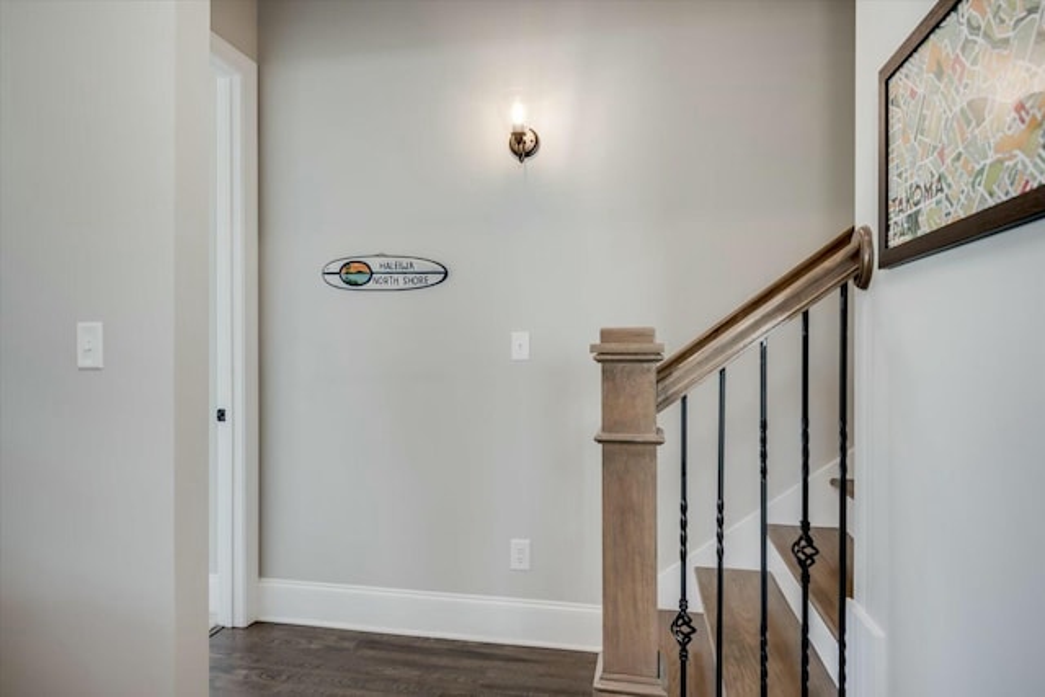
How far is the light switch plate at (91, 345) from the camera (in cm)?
157.1
